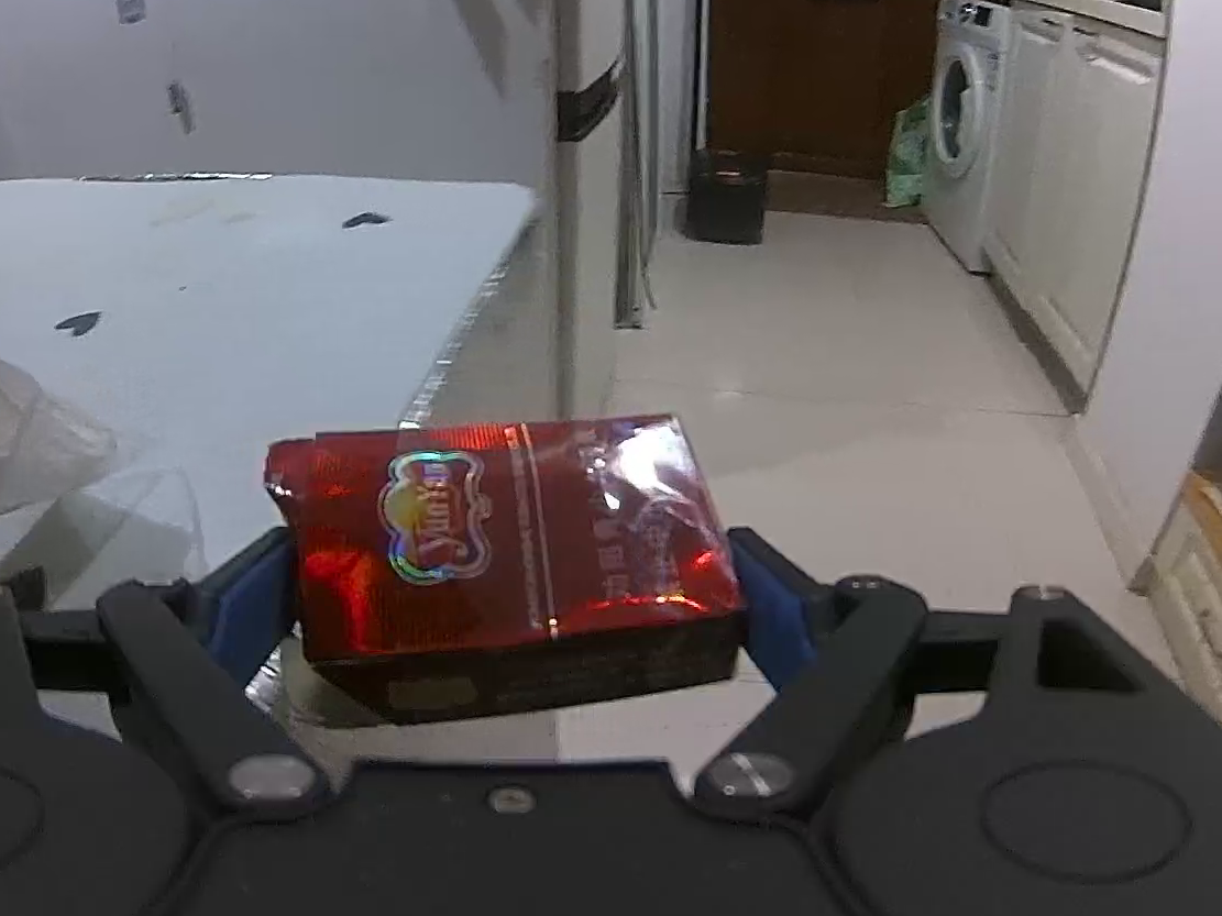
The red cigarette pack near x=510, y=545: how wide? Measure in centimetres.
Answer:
6.8 centimetres
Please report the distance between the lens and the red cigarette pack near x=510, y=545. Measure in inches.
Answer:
4.9 inches
